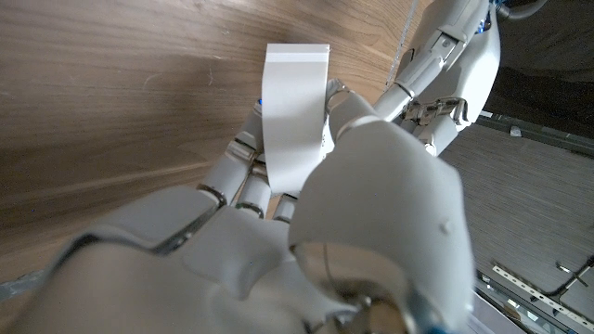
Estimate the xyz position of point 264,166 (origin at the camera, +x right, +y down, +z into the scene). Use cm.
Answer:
(-2.3, -0.4, 12.7)

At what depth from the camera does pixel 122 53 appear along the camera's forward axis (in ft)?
0.555

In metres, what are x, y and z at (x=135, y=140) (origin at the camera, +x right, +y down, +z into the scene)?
(-0.159, -0.030, 0.199)

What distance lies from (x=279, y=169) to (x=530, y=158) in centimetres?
221.3

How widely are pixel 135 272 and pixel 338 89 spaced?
104mm

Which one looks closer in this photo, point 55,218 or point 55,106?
point 55,106

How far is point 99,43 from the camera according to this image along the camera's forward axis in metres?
0.158

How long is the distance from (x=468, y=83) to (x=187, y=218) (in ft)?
0.729

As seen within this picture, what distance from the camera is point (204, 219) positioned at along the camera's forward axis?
75 millimetres

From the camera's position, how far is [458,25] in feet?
0.489

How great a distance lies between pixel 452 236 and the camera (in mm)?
46

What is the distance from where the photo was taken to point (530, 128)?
4.847 feet

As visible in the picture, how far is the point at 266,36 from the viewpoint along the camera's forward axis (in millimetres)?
250

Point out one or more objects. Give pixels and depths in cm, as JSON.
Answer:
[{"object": "casing", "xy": [295, 111], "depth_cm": 10.9}]

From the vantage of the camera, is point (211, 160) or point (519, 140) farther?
point (519, 140)

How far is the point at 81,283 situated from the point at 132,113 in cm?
19.1

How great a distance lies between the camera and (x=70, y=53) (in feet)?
0.492

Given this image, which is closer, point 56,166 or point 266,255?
point 266,255
